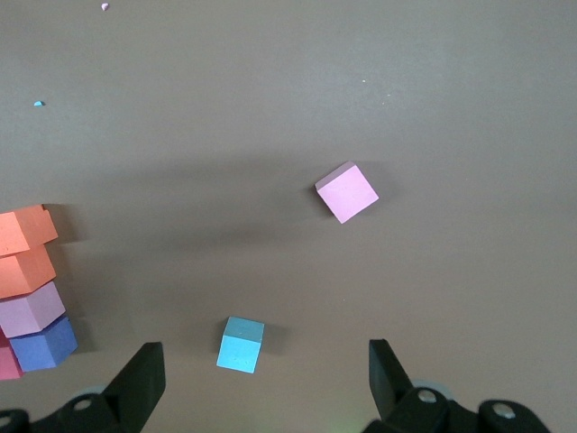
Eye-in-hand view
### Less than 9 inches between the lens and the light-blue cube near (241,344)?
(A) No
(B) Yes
A

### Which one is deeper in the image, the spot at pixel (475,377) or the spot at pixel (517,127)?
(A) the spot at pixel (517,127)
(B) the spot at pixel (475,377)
B

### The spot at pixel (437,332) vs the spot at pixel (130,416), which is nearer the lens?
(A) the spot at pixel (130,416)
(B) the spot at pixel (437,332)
A

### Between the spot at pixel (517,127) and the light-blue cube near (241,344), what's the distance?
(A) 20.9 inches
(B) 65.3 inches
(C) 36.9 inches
A

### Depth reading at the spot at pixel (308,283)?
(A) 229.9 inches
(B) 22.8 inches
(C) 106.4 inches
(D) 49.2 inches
B

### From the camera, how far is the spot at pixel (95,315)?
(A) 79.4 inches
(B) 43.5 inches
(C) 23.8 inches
C

